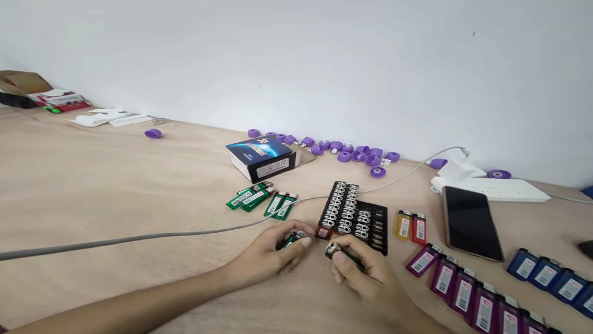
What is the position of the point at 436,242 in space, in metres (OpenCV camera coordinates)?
(0.249, 0.175, 0.308)

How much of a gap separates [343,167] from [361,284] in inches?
13.45

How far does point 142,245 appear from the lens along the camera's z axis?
0.311 metres

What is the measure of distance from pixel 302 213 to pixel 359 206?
0.122 m

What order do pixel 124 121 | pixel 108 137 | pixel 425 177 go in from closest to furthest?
1. pixel 425 177
2. pixel 108 137
3. pixel 124 121

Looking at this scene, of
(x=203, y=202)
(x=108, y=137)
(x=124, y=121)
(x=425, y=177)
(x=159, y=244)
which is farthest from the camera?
(x=124, y=121)

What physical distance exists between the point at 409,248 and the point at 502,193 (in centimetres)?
30.7

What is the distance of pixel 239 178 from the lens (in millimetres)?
445

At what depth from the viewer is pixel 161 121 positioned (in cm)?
71.7

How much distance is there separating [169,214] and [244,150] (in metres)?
0.227

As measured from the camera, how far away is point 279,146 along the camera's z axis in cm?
42.5

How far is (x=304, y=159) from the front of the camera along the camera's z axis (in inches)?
19.78

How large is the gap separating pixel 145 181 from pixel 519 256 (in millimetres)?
778

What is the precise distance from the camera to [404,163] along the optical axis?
1.702ft

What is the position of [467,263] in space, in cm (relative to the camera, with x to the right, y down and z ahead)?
(27.2, 20.3, 27.8)

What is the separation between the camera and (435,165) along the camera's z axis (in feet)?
1.584

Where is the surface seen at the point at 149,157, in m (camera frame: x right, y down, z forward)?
(-0.415, -0.037, 0.510)

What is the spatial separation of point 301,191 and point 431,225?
0.889ft

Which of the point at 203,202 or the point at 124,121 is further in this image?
the point at 124,121

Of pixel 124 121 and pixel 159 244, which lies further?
pixel 124 121

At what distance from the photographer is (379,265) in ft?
0.710

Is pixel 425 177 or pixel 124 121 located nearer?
pixel 425 177

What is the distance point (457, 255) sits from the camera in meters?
0.290
